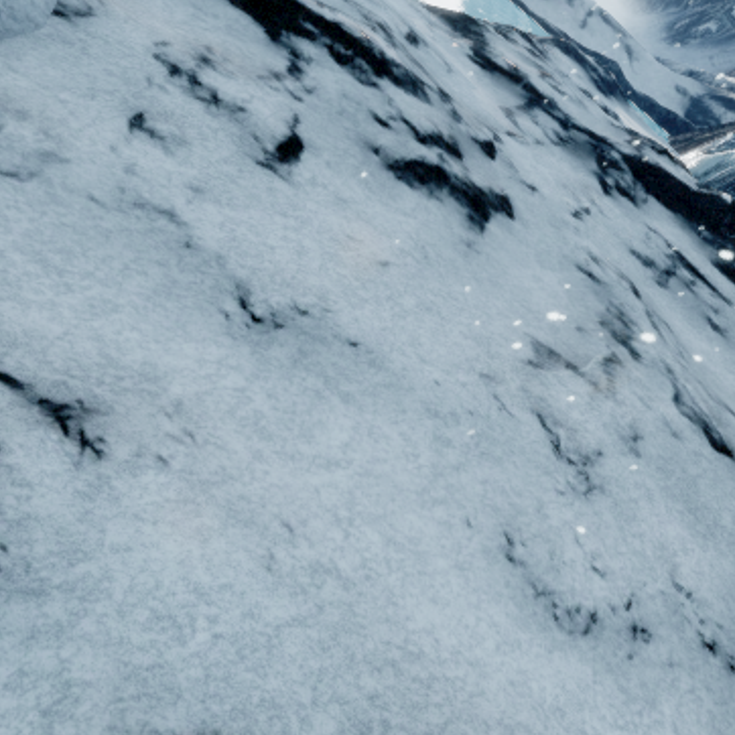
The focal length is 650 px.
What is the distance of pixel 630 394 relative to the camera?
293 inches

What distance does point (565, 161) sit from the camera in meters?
13.4

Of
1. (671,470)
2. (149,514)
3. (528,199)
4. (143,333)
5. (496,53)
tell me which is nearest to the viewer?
(149,514)

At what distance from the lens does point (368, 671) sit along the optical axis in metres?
3.23

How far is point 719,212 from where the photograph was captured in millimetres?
15538

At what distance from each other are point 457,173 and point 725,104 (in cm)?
4447

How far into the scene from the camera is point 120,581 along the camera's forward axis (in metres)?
2.65

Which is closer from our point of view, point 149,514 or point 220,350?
point 149,514

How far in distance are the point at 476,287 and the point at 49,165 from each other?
448 cm

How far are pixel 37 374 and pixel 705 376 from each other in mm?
9382

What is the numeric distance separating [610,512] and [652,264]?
7931mm

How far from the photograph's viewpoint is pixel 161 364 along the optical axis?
370 centimetres

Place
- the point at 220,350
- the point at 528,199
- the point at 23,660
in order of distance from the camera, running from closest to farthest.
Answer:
1. the point at 23,660
2. the point at 220,350
3. the point at 528,199

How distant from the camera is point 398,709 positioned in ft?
10.5

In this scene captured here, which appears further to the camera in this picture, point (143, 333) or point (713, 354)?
point (713, 354)

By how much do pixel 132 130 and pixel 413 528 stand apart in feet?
11.9

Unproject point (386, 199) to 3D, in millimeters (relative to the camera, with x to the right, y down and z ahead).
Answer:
(158, -1790, 7022)

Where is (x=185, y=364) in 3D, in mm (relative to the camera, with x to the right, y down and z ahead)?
(-1115, -19, 3815)

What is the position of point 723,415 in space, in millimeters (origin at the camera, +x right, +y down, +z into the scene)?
(4281, 585, 8606)

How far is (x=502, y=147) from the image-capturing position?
1100cm

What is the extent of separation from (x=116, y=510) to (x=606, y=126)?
16289mm

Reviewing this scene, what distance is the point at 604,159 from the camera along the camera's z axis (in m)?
14.4

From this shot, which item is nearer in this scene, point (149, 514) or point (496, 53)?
point (149, 514)
